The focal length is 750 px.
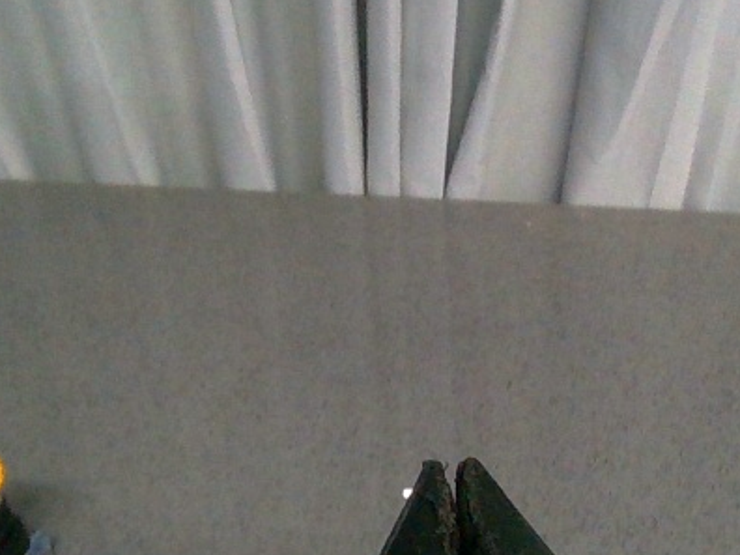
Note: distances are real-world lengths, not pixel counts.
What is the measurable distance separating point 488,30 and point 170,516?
42.7 cm

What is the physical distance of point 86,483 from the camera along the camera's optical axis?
0.40 metres

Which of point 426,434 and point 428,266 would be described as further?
point 428,266

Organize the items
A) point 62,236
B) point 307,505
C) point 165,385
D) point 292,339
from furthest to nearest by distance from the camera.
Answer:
point 62,236
point 292,339
point 165,385
point 307,505

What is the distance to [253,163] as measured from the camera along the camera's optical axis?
69.8 centimetres

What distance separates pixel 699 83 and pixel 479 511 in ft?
1.84

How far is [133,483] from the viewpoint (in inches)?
15.54

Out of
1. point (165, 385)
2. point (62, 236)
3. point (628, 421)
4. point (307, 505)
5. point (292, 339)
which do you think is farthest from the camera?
point (62, 236)

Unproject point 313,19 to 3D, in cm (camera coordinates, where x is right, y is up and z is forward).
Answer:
(-4.6, 21.1, 62.3)

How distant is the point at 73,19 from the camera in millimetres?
647

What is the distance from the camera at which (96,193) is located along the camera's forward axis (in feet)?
2.34

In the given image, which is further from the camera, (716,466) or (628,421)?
(628,421)

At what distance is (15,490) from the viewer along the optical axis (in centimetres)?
39.3

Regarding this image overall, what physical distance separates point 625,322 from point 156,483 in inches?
12.44

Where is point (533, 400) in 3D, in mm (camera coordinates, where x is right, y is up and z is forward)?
(97, -73, 436)

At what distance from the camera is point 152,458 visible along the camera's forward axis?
41.0 cm

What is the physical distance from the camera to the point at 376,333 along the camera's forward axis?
0.50 m

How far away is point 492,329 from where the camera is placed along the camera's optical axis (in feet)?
1.64

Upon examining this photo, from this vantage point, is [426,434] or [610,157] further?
[610,157]

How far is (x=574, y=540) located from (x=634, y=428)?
9.1 centimetres

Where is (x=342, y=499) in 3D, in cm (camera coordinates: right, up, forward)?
(-1.4, -11.4, 37.8)

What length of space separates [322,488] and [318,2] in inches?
15.54

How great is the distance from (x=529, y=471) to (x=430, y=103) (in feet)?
1.12
